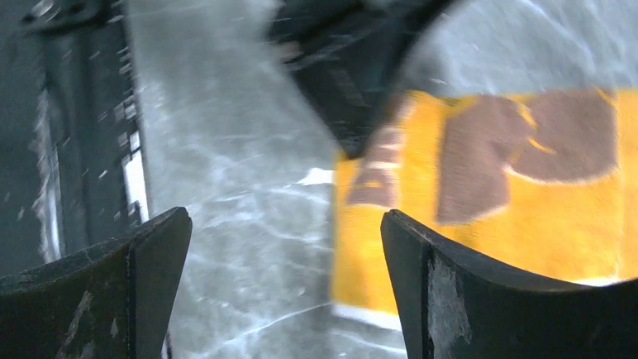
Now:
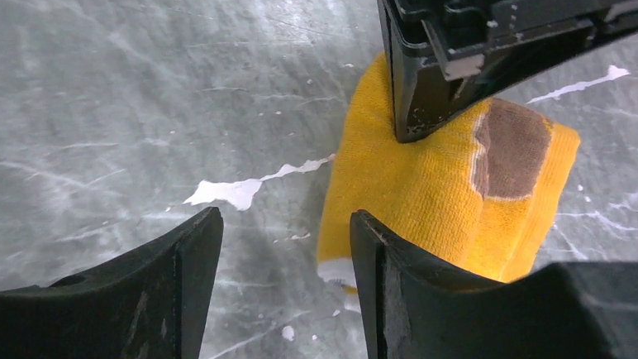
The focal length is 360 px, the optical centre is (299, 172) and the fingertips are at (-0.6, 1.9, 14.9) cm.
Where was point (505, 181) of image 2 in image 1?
[584, 164]
